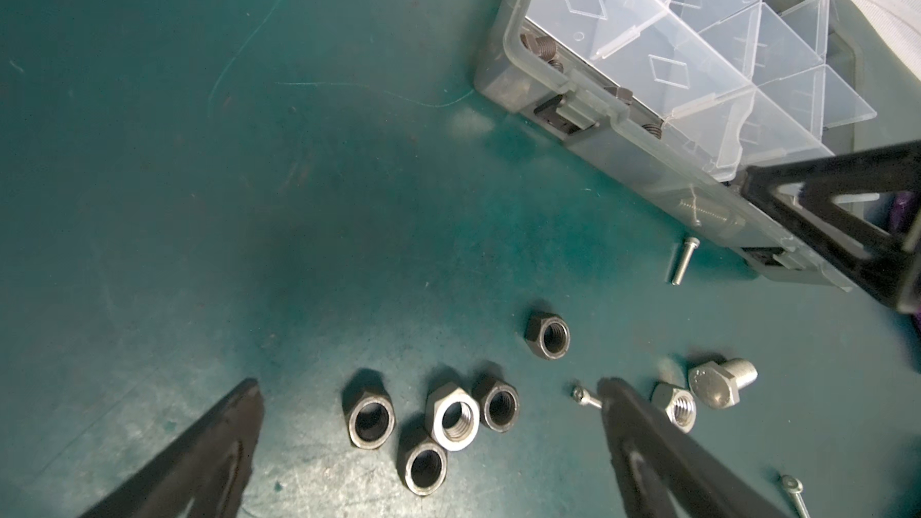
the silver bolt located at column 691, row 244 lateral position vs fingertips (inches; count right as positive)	7.4
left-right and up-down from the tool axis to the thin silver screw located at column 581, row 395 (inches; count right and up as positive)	[3.5, -3.6]
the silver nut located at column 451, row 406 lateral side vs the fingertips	right
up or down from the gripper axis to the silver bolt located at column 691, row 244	down
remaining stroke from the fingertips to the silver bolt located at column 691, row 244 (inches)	5.8
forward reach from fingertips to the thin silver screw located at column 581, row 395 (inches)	2.8
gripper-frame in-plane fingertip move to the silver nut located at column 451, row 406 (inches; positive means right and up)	[0.5, -2.7]
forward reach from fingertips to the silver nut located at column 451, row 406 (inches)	1.9
